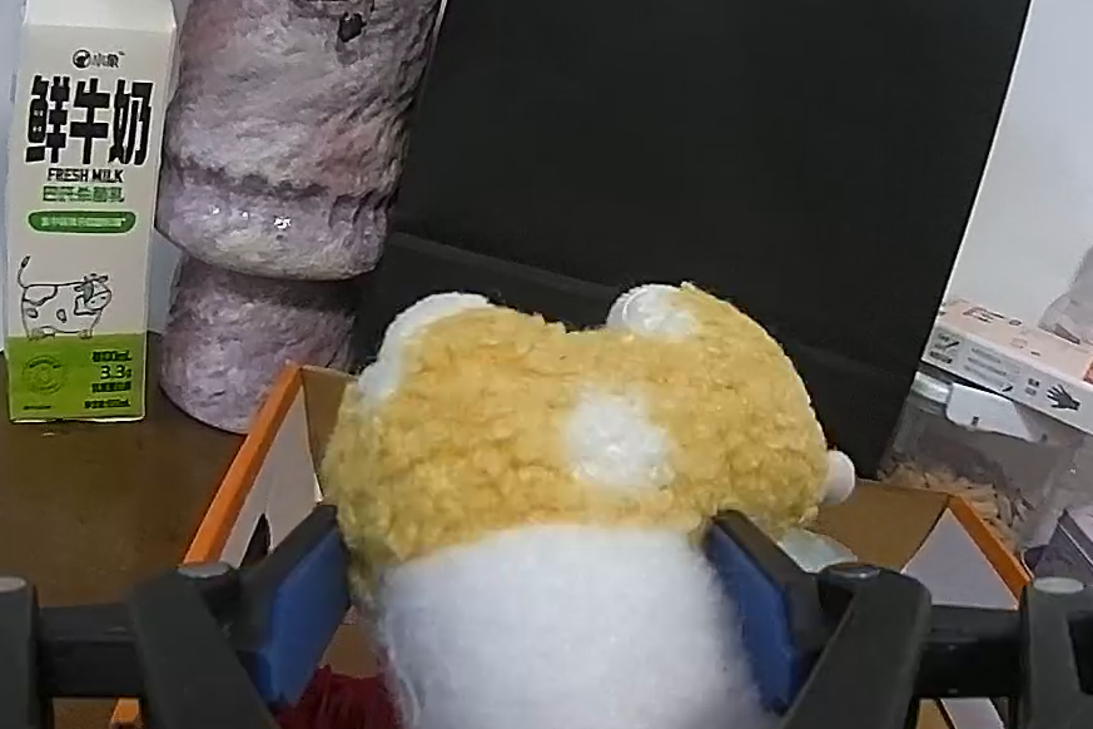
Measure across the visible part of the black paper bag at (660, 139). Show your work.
True size ≈ 25.2 cm
Edges: (428, 75), (965, 224)
Apparent size = √((965 − 428)² + (224 − 75)²) = 557 px
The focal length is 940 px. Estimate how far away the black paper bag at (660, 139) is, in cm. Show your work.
Depth = focal length × true size / apparent size = 940 × 25.2 / 557 = 42.5 cm
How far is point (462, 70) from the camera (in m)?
0.408
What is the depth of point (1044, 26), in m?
0.469
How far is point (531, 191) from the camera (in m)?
0.420
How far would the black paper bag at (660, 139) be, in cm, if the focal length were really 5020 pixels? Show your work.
Depth = focal length × true size / apparent size = 5020 × 25.2 / 557 = 227.1 cm
